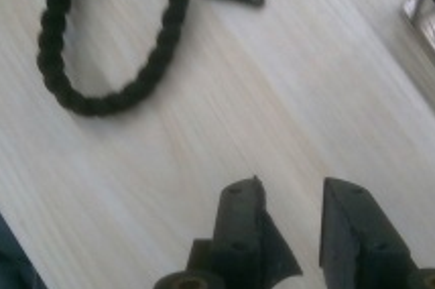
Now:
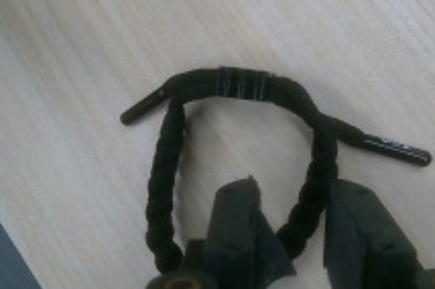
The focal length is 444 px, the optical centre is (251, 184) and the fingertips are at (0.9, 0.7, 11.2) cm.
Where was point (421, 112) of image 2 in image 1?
out of view
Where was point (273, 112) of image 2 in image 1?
out of view
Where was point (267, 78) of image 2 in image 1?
out of view
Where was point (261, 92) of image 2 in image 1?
out of view
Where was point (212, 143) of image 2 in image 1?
[101, 0]
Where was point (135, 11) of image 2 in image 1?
out of view
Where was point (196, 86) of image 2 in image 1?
out of view
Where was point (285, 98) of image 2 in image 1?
out of view
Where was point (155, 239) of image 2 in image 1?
[50, 82]
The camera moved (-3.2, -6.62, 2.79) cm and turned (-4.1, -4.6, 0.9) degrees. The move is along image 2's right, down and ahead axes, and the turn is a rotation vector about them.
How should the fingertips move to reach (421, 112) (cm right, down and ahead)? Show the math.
Match in image 1: out of view, so can't triangulate
Depth by eye ≈ 11.8 cm
Right of the camera = (x − centre x) × depth / focal length = (421 − 251) × 11.8 / 444 = 4.5 cm
Down from the camera = (y − centre y) × depth / focal length = (112 − 184) × 11.8 / 444 = -1.9 cm
Offset = (right, down, depth) − fingertips = (4.5, -1.9, 11.8) − (0.9, 0.7, 11.2) = (3.6, -2.6, 0.6) cm
Would closing now pinch that exact spot? no
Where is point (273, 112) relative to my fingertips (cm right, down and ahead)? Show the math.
Match in image 1: out of view, so can't triangulate
Depth by eye ≈ 12.8 cm
Right of the camera = (x − centre x) × depth / focal length = (273 − 251) × 12.8 / 444 = 0.6 cm
Down from the camera = (y − centre y) × depth / focal length = (112 − 184) × 12.8 / 444 = -2.1 cm
Offset = (right, down, depth) − fingertips = (0.6, -2.1, 12.8) − (0.9, 0.7, 11.2) = (-0.3, -2.8, 1.6) cm
Would closing now pinch that exact spot? no
